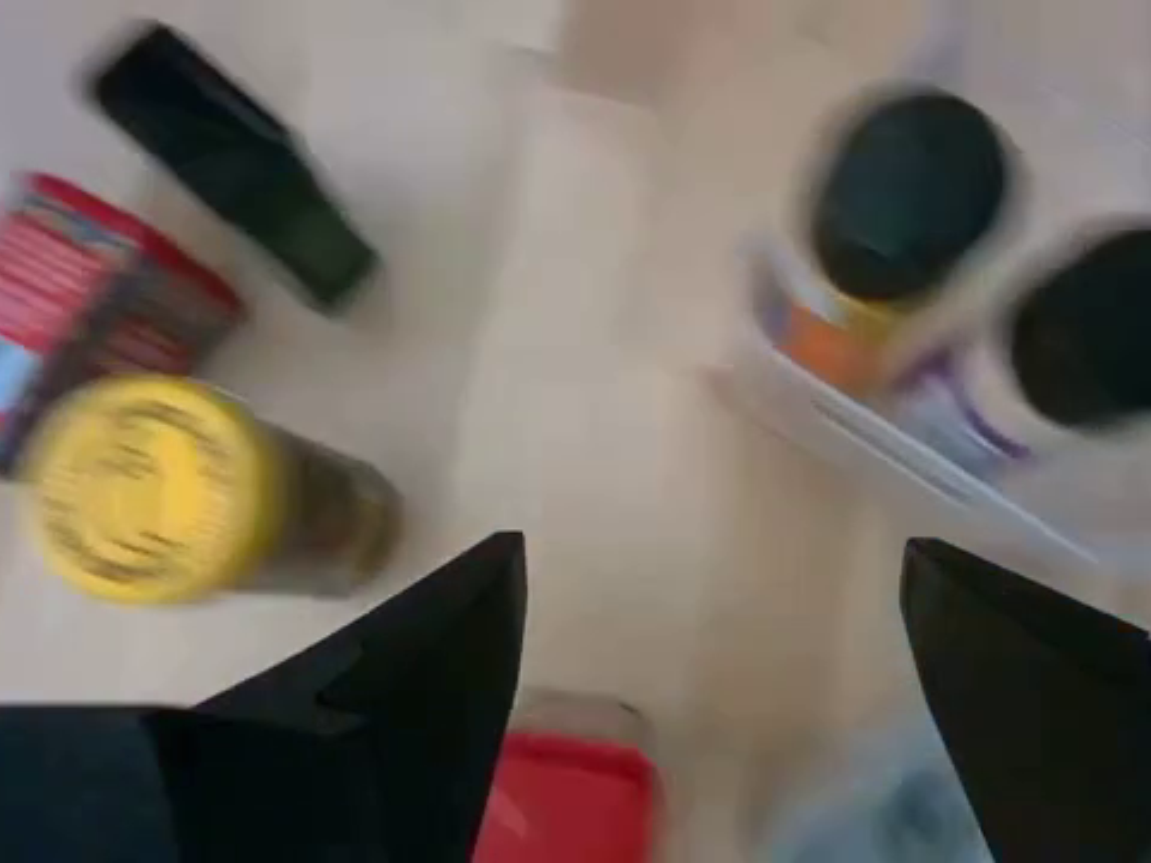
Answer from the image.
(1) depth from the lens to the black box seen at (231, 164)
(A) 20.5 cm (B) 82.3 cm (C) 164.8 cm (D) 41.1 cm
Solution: (A) 20.5 cm
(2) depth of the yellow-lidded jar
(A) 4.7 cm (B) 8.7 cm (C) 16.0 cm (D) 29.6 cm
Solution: (C) 16.0 cm
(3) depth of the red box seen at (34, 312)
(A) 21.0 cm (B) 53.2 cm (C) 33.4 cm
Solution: (A) 21.0 cm
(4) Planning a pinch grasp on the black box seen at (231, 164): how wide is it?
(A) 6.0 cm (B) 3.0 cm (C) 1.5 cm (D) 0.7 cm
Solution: (B) 3.0 cm
